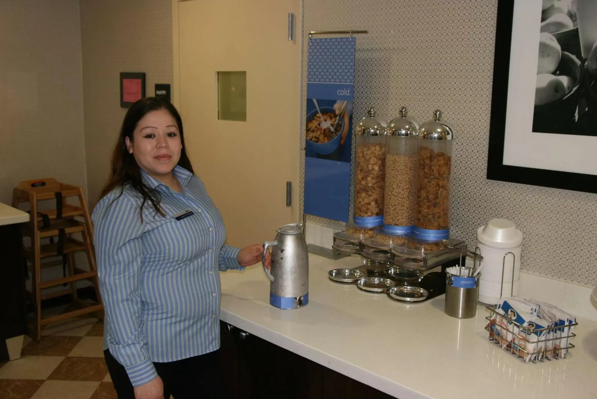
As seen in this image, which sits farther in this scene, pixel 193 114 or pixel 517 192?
pixel 193 114

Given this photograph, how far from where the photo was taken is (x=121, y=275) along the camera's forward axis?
1533 millimetres

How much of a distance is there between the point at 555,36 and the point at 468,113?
0.37m

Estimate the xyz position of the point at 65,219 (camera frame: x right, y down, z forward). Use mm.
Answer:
(-1635, 143, 4047)

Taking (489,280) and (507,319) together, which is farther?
(489,280)

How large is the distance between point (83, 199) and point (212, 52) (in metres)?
1.43

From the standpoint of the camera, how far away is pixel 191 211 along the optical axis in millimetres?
1703

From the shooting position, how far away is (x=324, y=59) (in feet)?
7.59

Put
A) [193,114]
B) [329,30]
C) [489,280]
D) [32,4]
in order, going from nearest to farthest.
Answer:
[489,280] → [329,30] → [193,114] → [32,4]

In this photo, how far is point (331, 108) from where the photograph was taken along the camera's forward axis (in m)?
2.34

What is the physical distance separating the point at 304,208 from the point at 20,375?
6.58 ft

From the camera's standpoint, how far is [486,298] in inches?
72.6

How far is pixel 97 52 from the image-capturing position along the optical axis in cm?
405

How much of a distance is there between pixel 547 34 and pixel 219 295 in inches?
50.8

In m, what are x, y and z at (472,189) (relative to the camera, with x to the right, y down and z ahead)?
(0.62, -0.04, 2.04)

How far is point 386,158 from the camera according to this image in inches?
80.7

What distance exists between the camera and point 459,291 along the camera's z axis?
5.69 ft

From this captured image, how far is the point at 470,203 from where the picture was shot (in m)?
2.05

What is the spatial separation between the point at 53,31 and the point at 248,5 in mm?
1957

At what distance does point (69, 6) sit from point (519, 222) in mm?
3548

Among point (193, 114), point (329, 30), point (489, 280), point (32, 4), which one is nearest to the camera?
point (489, 280)

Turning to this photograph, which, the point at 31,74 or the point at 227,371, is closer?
the point at 227,371

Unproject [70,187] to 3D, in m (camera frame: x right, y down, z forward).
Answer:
(-1.55, -0.08, 3.93)
